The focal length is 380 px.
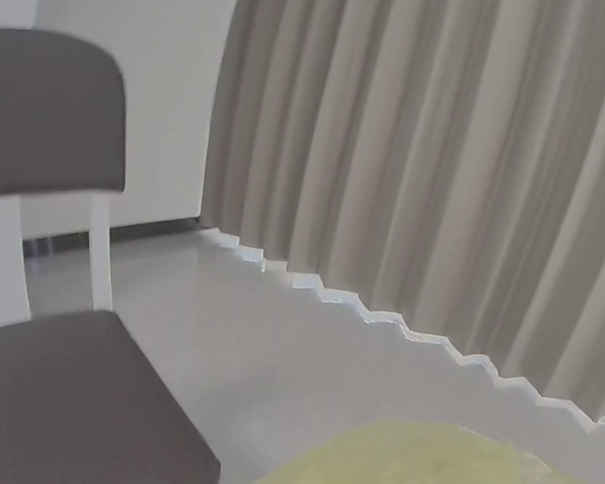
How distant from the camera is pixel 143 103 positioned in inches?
72.72

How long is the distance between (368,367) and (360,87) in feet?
3.727

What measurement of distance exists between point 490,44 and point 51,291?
191.2 cm

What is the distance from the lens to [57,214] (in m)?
1.722

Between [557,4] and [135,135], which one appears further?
[135,135]

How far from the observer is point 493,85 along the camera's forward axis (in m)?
1.180

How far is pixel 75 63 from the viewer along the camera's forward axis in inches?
17.93

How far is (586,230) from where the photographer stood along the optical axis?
3.415 ft

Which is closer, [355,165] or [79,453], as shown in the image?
[79,453]

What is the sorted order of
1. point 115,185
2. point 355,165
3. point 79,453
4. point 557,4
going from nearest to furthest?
1. point 79,453
2. point 115,185
3. point 557,4
4. point 355,165

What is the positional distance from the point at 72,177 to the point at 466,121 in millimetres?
1222

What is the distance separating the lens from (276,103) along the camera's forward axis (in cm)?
186.9

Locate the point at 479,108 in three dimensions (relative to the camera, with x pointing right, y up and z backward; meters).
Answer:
(0.597, 0.487, -1.209)

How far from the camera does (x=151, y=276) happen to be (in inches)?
68.24

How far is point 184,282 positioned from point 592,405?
177.4 cm

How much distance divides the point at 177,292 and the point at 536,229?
145.2 centimetres

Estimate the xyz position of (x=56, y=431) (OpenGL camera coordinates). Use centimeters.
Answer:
(-26.3, -18.1, -33.7)

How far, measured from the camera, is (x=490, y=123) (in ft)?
4.009

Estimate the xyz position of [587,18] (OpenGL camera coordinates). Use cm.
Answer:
(88.7, 79.8, -94.8)

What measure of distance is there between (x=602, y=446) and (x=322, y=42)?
6.482 ft

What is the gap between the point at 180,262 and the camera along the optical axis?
6.323ft

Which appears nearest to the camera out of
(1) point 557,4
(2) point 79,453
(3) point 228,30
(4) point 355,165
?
(2) point 79,453
